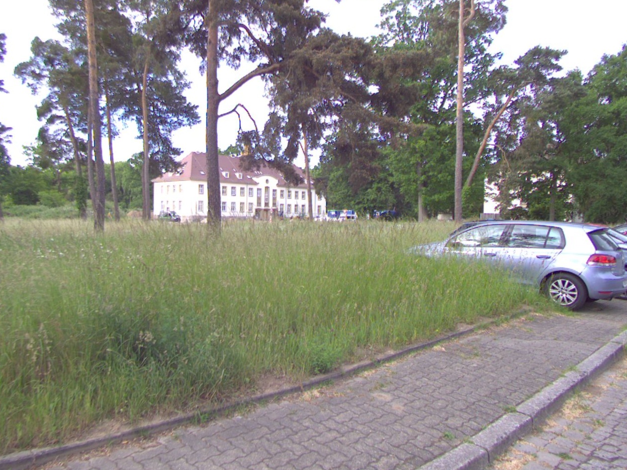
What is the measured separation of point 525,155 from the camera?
190 ft

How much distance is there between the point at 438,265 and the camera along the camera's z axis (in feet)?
22.5

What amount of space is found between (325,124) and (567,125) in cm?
6146

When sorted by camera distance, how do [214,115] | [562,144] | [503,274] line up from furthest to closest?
[562,144] → [214,115] → [503,274]

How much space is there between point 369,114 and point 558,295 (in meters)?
5.47

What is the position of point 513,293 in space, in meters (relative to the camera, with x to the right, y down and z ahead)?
(2.97, 0.85, 7.90)

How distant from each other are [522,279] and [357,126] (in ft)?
15.9

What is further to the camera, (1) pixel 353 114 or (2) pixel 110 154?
(2) pixel 110 154

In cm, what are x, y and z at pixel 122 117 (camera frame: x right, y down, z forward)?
(-2068, -1234, 5108)

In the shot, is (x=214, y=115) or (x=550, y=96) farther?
(x=550, y=96)

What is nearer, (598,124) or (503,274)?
(503,274)

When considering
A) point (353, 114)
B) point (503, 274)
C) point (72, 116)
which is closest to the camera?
point (503, 274)

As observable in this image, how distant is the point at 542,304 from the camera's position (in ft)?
27.0

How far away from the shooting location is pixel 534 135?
177 ft

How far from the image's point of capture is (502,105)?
5680 centimetres

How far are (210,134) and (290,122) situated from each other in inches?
101

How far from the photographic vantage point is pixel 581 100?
63.8 metres

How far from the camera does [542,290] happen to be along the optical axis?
8557mm

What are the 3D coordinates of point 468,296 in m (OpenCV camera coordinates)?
(2.06, 0.79, 6.99)

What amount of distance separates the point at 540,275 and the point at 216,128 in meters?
10.1

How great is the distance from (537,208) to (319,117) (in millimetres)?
67554

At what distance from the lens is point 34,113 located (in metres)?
47.1

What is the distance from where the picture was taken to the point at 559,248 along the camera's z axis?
909cm
